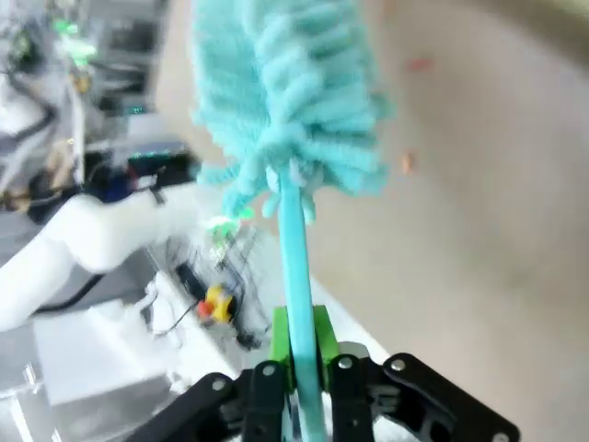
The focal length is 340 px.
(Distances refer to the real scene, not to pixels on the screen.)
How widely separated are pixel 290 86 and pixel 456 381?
38.2 centimetres

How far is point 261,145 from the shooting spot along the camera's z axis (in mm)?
129

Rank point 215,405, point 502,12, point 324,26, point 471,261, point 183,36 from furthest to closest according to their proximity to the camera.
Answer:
1. point 183,36
2. point 471,261
3. point 502,12
4. point 324,26
5. point 215,405

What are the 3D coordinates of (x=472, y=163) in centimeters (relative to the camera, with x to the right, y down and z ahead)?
(18.2, -6.7, 29.3)

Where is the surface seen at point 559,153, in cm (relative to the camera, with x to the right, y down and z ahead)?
(23.4, -6.7, 21.8)

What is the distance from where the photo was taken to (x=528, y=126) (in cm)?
23.6

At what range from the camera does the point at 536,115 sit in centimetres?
22.7

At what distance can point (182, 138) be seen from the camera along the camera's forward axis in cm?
59.3

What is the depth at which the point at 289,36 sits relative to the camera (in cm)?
12.3

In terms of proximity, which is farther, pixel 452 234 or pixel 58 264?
pixel 58 264

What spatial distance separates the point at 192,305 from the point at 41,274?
0.487m

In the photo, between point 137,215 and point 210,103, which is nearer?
point 210,103

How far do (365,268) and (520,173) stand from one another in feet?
0.783

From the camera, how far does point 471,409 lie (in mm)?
73

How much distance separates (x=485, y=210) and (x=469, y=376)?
0.638 feet

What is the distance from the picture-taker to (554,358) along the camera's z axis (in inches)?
9.46

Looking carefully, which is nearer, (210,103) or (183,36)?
(210,103)

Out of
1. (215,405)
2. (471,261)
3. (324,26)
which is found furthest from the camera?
(471,261)

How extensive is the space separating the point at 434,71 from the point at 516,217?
16.9cm

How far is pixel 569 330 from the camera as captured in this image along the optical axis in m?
0.227

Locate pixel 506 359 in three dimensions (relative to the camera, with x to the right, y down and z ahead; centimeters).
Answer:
(23.3, 13.7, 28.8)

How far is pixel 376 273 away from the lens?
42.6 cm

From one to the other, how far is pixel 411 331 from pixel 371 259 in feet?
0.356
